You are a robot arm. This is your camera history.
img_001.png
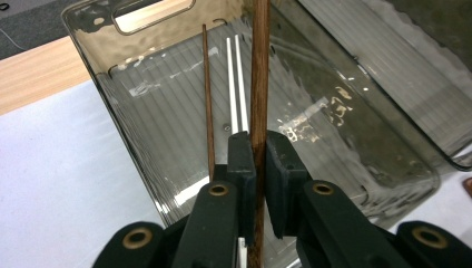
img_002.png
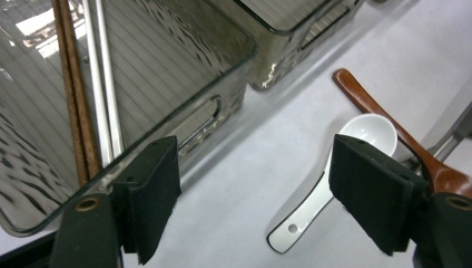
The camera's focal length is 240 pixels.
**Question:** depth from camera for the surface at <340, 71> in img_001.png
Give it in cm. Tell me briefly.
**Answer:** Looks like 18.4 cm.

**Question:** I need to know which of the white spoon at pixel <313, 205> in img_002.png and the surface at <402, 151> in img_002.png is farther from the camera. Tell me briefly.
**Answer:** the surface at <402, 151> in img_002.png

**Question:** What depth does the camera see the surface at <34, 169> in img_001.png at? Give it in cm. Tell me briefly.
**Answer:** Roughly 21.9 cm from the viewpoint.

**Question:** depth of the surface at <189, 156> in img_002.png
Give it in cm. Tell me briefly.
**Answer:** 19.8 cm or so.

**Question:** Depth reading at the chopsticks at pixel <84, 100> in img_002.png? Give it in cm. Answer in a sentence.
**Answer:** It's about 20.0 cm away.

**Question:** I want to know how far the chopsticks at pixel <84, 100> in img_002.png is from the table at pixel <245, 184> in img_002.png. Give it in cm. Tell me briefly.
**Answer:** Close to 15.1 cm.

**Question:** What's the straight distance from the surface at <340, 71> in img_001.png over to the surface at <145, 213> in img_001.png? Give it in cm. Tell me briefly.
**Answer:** About 19.8 cm apart.

